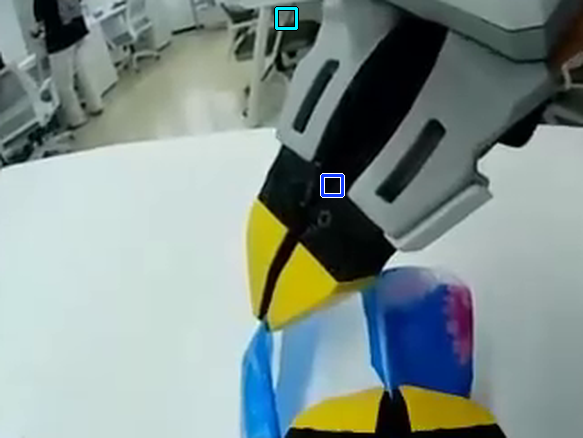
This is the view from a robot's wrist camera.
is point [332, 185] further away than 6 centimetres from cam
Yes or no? yes
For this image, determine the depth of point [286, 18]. 191.8 centimetres
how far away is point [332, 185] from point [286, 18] 210.8 centimetres
